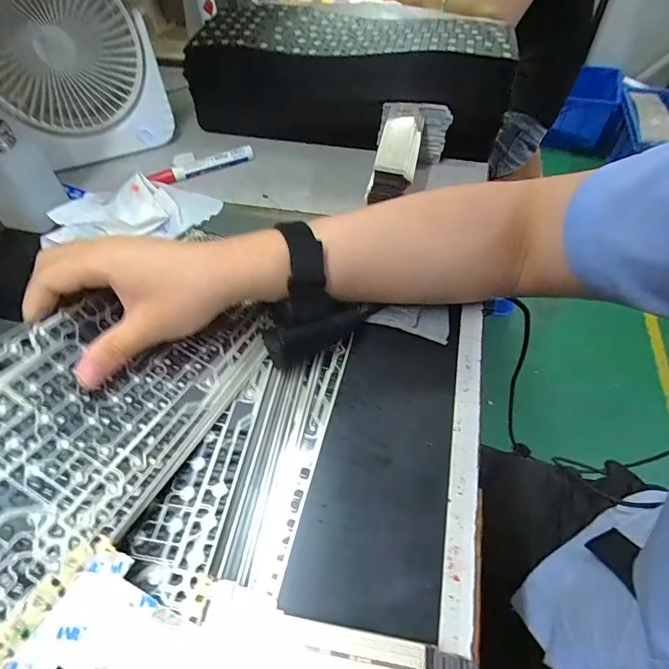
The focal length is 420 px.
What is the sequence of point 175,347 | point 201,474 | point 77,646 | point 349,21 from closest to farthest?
1. point 77,646
2. point 201,474
3. point 175,347
4. point 349,21

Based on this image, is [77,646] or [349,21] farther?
[349,21]

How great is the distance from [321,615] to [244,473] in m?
0.089

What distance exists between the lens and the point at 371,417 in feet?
0.991

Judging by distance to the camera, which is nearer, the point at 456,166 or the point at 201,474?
the point at 201,474

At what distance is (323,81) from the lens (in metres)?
0.506

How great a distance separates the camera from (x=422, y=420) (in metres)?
0.302

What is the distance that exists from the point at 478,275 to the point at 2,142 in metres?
0.451

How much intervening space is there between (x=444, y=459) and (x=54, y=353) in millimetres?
261

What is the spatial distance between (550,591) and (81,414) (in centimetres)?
42.4

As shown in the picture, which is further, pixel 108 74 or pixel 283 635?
pixel 108 74

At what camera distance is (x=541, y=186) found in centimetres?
32.1

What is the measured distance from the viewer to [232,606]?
0.218 m

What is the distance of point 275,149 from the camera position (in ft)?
1.807

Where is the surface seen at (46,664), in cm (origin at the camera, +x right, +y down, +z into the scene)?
(-12.6, 14.5, 18.4)

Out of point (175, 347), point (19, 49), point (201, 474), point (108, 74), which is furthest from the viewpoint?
point (108, 74)

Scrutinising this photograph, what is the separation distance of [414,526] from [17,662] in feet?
0.655

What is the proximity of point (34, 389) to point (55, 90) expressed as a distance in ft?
1.304

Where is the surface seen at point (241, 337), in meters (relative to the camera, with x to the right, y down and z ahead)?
(-0.072, 0.002, 0.327)

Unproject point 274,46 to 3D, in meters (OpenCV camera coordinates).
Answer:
(-0.069, -0.329, 0.478)

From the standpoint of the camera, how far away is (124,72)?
18.82 inches

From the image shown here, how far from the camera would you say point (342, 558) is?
24.6cm

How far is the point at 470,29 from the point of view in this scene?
49.2cm
